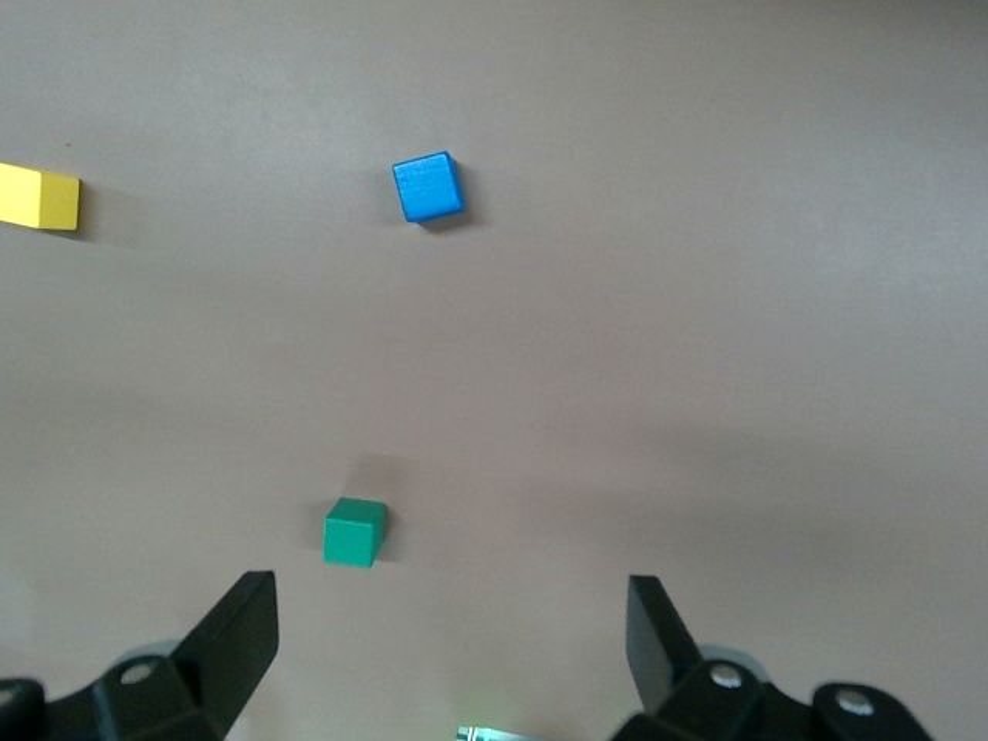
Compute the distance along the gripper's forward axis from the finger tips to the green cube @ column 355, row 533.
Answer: Along where the gripper points, the separation between its tips and the green cube @ column 355, row 533 is 37.6 centimetres.
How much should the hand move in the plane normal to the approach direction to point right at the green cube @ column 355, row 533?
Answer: Aligning the claw with the green cube @ column 355, row 533 in the end effector's frame takes 11.7 centimetres to the left and 13.3 centimetres down.
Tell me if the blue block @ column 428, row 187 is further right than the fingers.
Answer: no
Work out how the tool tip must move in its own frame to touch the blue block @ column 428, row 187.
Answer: The TCP reaches the blue block @ column 428, row 187 after a tool-frame translation of 4.4 centimetres to the left, 17.5 centimetres up and 36.0 centimetres forward.
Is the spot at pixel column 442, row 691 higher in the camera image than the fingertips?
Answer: No.
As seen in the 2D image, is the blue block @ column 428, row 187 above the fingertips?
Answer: Yes.
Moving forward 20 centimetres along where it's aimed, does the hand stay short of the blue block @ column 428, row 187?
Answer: yes
